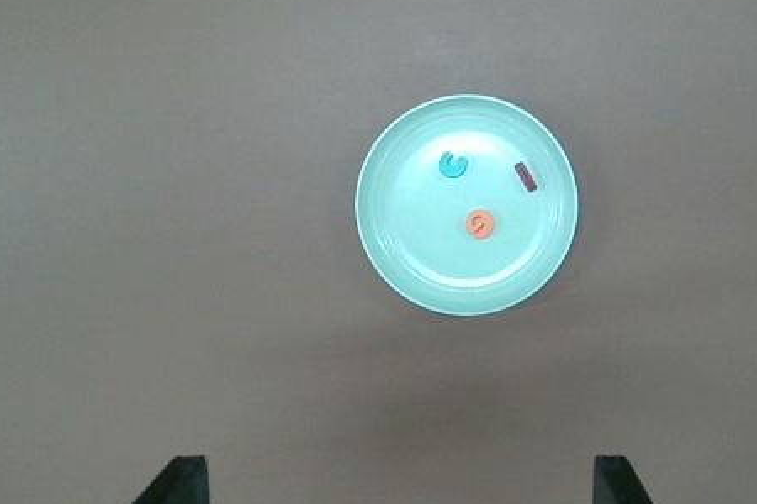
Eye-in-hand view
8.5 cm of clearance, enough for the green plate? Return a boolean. False
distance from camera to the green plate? 59.3 cm
